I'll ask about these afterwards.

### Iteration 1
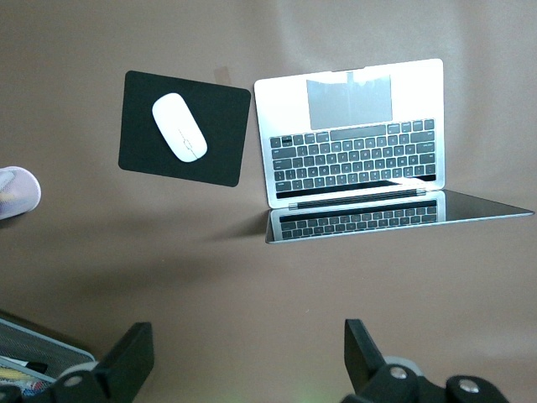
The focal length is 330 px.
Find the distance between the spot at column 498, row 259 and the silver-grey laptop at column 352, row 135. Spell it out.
Thirty-five centimetres.


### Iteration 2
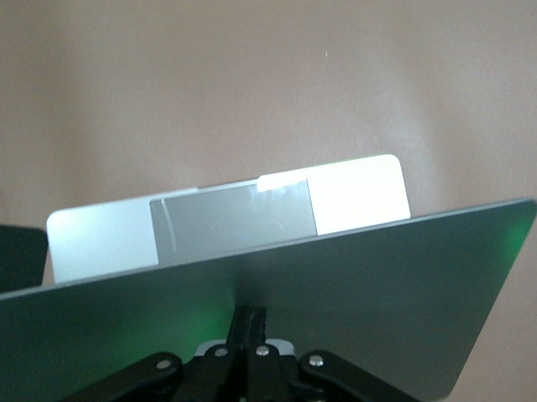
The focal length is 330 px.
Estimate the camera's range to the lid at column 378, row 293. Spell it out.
Fifteen centimetres.

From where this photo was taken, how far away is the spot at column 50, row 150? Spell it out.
Twenty-eight centimetres.

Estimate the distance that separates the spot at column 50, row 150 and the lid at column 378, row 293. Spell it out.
Twenty-nine centimetres.

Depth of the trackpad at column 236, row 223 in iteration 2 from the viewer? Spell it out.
Twenty-eight centimetres.

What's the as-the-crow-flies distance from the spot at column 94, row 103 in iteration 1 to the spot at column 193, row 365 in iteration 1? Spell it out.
Fifty-one centimetres.


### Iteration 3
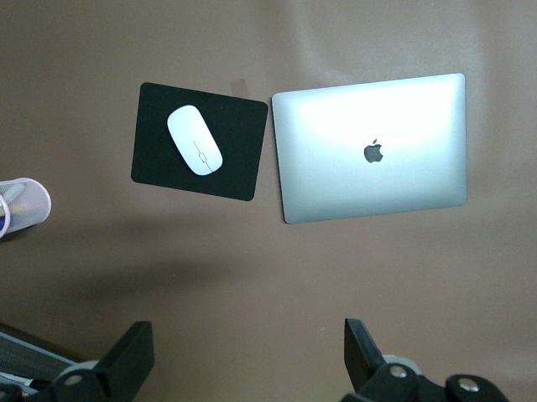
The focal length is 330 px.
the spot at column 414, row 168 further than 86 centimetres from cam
No.

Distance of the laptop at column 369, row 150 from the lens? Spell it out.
Fifty-two centimetres.

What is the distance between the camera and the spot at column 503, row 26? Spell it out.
Forty-nine centimetres.


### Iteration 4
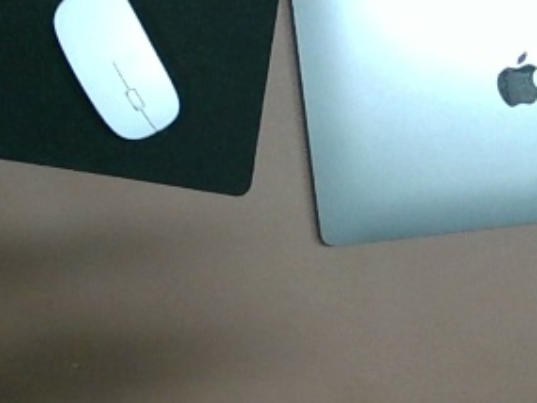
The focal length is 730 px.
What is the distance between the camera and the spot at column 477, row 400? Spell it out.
Fifty-six centimetres.

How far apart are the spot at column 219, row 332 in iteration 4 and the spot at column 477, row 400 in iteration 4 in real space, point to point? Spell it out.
Twenty-one centimetres.


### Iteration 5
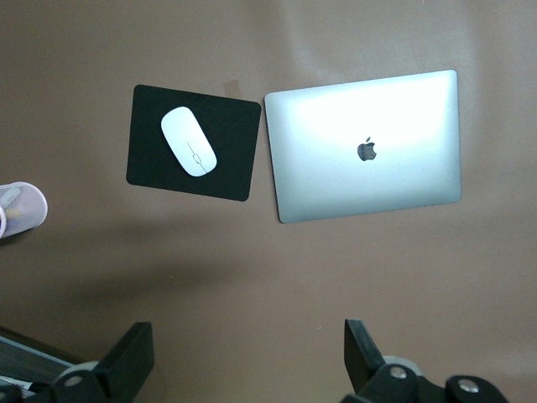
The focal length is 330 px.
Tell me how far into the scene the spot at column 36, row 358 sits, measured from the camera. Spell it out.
Fifty-five centimetres.

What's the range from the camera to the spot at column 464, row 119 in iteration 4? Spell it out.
Fifty-two centimetres.

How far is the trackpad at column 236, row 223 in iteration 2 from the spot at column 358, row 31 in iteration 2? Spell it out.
Twenty-one centimetres.

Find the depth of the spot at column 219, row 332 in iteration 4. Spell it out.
Fifty-six centimetres.

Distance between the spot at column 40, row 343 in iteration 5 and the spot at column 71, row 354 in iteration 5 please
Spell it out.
Six centimetres.

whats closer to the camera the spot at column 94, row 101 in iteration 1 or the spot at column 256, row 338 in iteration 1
The spot at column 94, row 101 in iteration 1.

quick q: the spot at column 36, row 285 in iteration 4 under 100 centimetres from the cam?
Yes.

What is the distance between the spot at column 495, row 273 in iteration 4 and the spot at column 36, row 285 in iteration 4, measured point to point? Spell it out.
Thirty-five centimetres.

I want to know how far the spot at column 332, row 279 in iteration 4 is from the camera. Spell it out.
Fifty-five centimetres.

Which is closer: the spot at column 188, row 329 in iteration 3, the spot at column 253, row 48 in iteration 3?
The spot at column 253, row 48 in iteration 3.

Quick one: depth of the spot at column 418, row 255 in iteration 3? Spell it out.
Fifty-six centimetres.

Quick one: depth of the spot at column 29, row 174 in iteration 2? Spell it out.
Twenty-eight centimetres.

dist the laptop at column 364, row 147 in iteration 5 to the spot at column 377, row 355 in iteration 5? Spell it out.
Forty-five centimetres.

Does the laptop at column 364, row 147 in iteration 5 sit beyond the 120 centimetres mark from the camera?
No.

